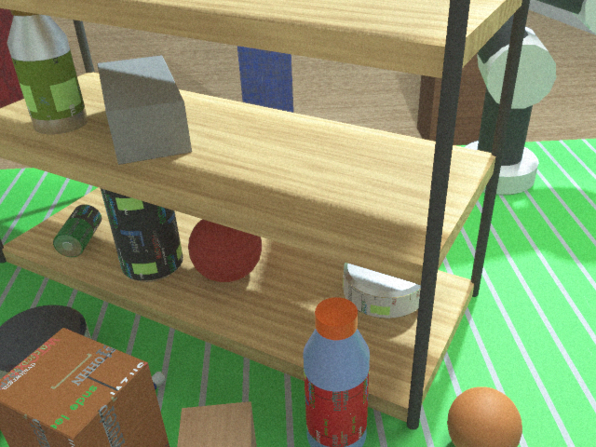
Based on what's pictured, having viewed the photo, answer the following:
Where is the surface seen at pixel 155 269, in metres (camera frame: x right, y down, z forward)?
(-0.149, 0.048, 0.620)

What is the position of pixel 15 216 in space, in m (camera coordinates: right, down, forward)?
(-0.367, -0.009, 0.784)

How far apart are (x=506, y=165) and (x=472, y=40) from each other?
0.47m

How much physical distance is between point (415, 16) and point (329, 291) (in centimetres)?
31.7

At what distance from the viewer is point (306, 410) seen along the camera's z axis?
45.7 centimetres

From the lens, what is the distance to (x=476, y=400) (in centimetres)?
43.7

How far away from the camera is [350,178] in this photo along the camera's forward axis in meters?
0.50

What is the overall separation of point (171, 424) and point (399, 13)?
14.62 inches

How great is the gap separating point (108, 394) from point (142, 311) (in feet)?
0.83

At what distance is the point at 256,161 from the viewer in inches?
20.87

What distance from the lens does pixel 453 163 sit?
51.4 cm

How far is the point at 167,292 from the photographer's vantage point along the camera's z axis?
0.61 meters

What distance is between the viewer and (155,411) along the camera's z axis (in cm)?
40.3

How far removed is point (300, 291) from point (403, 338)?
12.2cm

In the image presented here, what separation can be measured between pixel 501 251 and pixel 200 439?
1.371 feet

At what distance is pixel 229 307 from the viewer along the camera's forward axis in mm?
592

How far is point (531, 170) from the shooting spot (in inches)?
30.33

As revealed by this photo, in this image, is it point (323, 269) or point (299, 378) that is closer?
point (299, 378)

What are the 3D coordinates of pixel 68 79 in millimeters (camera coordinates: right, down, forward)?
(-220, -138, 576)
